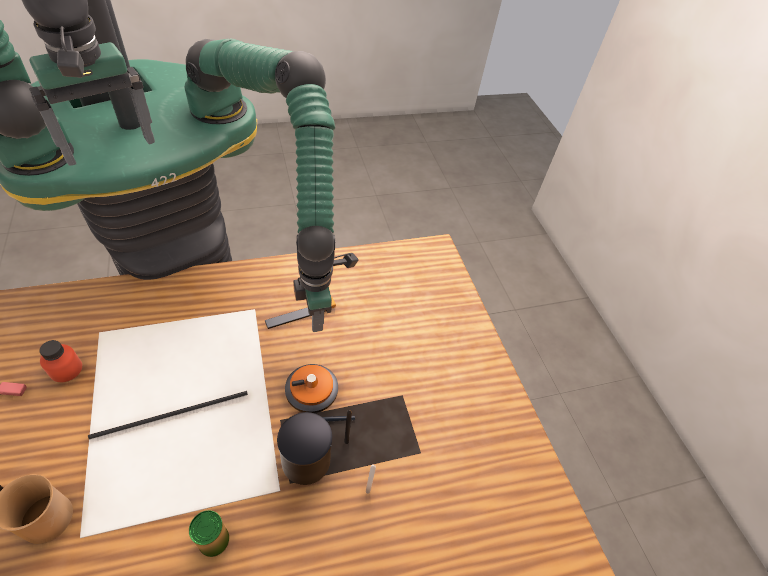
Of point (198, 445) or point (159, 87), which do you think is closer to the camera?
point (198, 445)

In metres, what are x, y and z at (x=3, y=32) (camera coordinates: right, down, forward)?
(-0.658, -0.442, 0.874)

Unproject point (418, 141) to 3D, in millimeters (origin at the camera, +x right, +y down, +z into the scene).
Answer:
(218, -925, 3191)

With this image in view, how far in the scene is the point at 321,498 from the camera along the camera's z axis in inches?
39.52

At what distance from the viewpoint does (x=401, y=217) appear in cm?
272.4

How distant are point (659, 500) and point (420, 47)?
264.6 centimetres

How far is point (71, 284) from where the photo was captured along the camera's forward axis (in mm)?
1274

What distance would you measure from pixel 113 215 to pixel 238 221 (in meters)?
1.401

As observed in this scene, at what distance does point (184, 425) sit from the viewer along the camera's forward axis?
106.8 centimetres

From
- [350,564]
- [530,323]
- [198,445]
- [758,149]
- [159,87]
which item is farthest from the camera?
[530,323]

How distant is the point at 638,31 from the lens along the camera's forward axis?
1.957 m

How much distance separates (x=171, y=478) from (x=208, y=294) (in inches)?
18.41

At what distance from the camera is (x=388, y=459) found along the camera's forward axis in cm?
106.5

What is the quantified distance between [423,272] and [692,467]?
4.695 feet

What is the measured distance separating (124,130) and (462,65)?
2570 mm

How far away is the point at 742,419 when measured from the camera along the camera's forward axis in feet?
5.775

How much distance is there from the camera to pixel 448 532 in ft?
3.236

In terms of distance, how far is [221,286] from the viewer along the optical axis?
4.317ft

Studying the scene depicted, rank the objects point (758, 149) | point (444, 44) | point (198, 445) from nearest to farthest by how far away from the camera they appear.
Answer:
1. point (198, 445)
2. point (758, 149)
3. point (444, 44)

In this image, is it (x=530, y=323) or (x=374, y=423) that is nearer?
(x=374, y=423)

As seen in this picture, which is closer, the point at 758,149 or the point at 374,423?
the point at 374,423

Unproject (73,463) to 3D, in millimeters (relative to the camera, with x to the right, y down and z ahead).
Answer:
(-614, 347, 1000)

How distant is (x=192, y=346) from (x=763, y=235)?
1.724 metres
